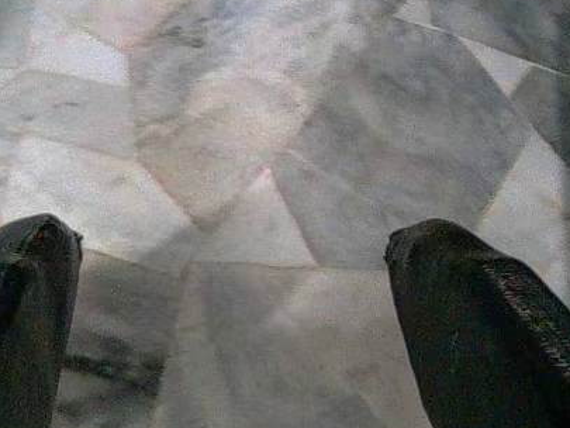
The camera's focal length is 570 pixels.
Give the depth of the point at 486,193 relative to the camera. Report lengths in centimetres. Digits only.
90.0
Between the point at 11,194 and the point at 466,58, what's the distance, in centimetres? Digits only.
77.6
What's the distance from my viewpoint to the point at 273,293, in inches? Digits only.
30.2
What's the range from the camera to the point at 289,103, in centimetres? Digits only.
91.5
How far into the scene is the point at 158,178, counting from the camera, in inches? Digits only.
32.1
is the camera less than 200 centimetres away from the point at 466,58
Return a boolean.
true
